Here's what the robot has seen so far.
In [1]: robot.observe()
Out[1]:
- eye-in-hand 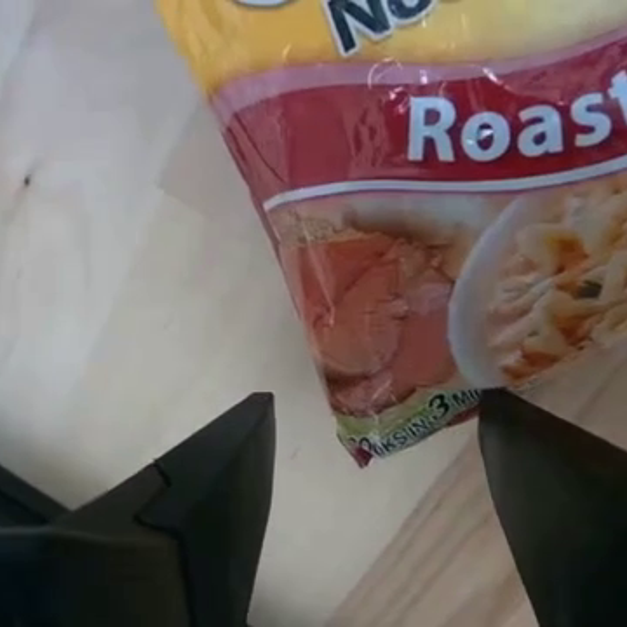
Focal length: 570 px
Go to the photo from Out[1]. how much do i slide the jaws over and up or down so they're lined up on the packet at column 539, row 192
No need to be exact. right: 2 centimetres, then up: 4 centimetres
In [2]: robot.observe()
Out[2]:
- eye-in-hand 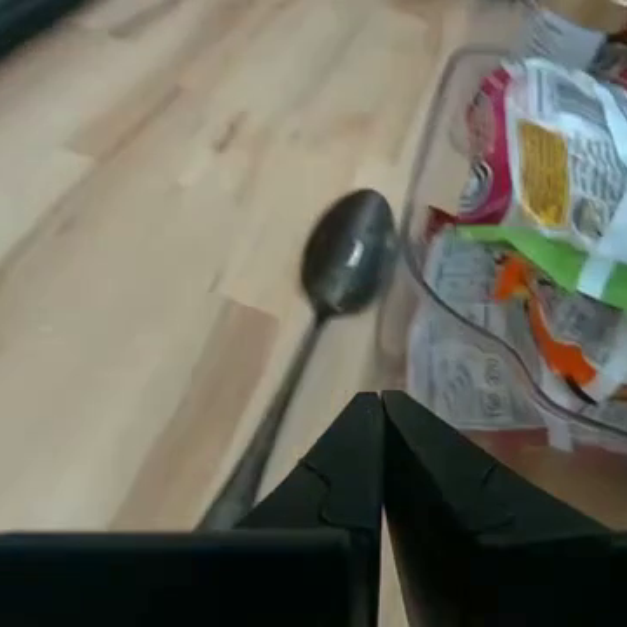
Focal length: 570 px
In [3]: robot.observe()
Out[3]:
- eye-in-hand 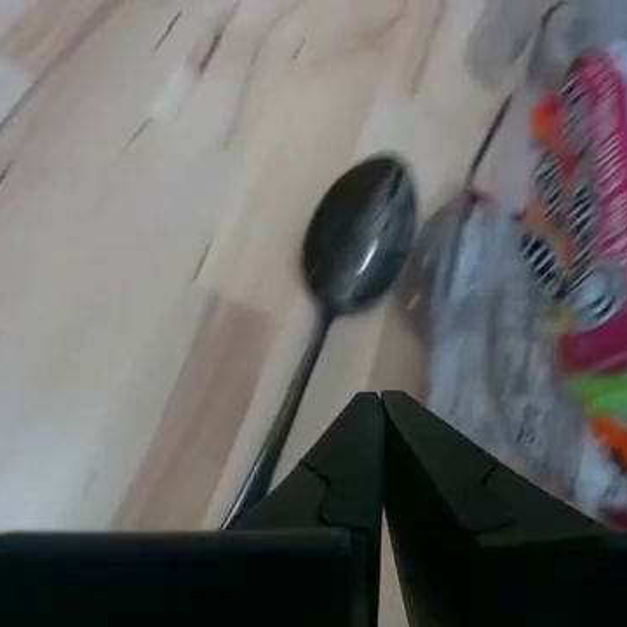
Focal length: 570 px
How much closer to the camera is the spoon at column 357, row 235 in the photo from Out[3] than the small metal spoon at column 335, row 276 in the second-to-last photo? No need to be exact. 5 centimetres
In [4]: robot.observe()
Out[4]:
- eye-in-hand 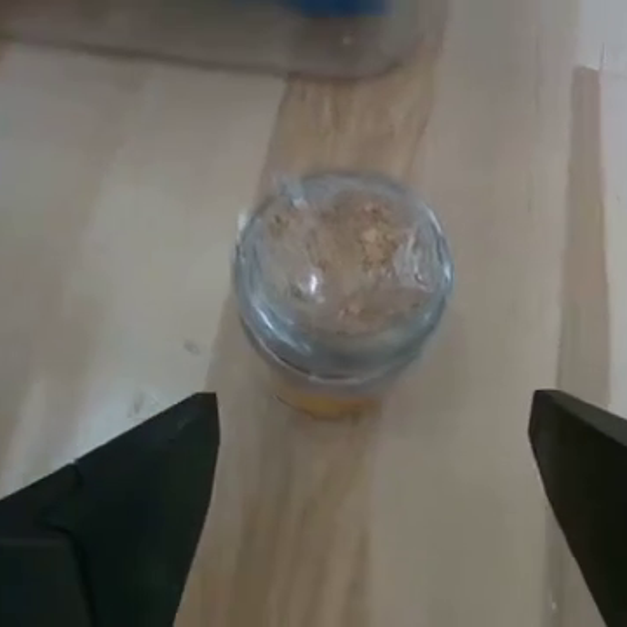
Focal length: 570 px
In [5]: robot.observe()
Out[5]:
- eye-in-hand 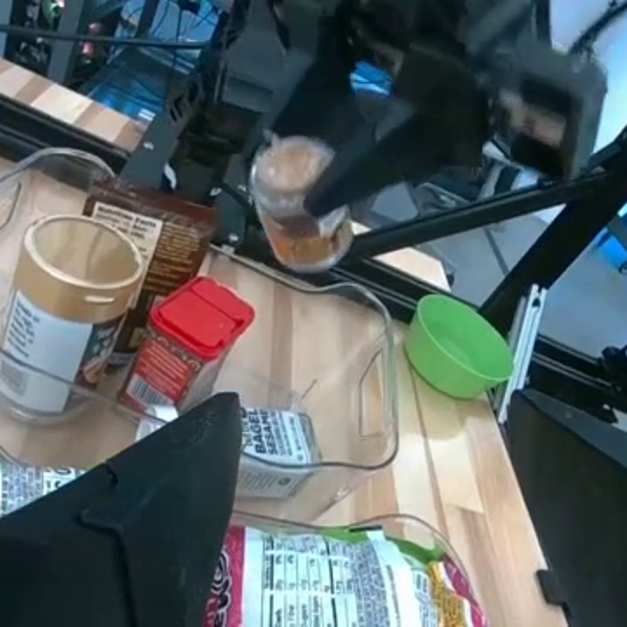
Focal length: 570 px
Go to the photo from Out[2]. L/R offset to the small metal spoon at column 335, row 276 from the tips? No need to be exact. left: 1 centimetre
